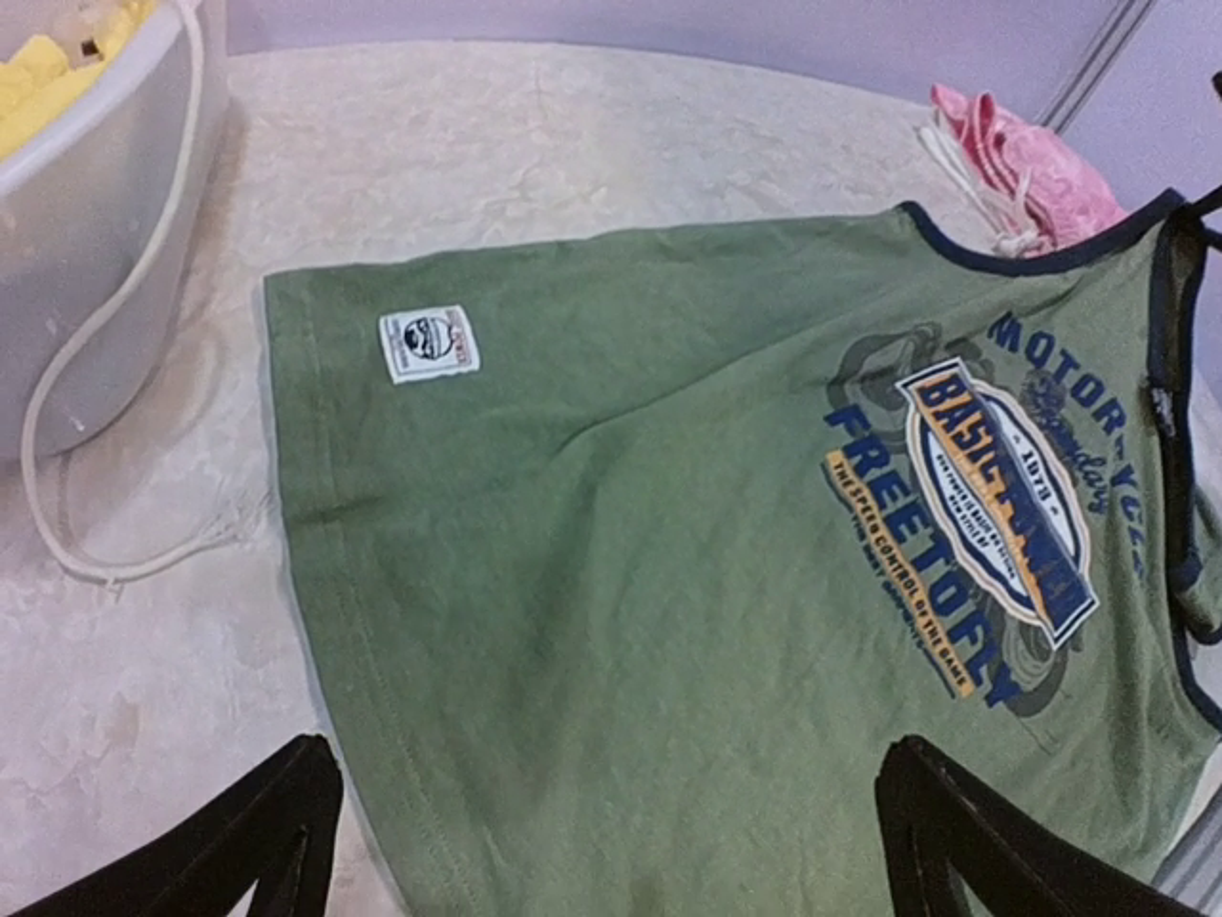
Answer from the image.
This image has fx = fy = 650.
### right or left: where does the small white label have to go to get to the round graphic?
right

### Is the small white label narrow enough for the robot's fingers, which open to 8 centimeters? Return a boolean.
True

### The small white label stays where it is. Does the round graphic need to move up or down in the image to get there?
up

